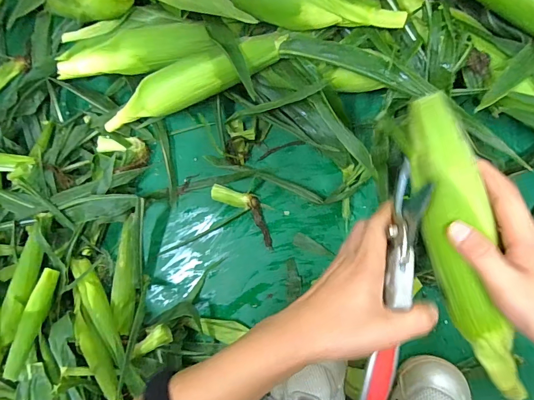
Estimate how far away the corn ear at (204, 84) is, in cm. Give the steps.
Edges: (110, 119), (283, 41)
Real size ≈ 25.2 cm
Apparent size = √((283 - 110)² + (119 - 41)²) = 190 px
Focal length ≈ 360 px
Distance = focal length × real size / apparent size = 360 × 25.2 / 190 = 47.7 cm
